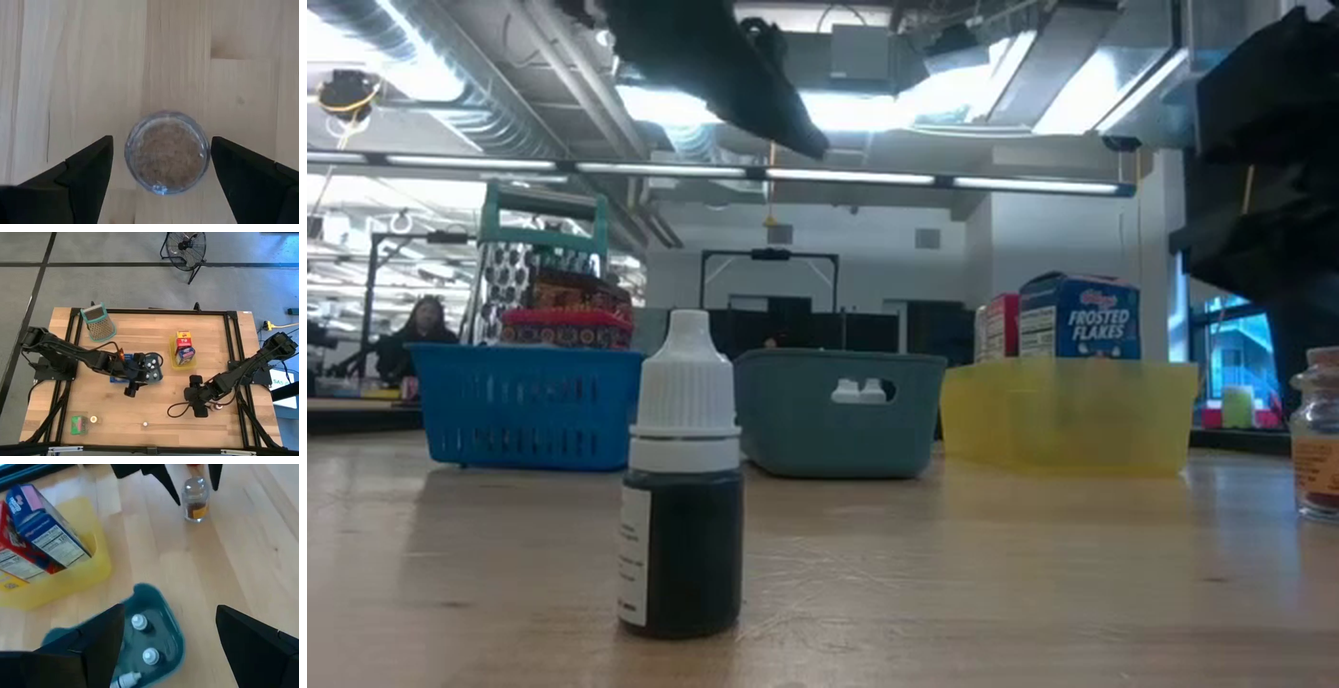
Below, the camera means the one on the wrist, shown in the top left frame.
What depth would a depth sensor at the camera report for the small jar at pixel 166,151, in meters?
0.089
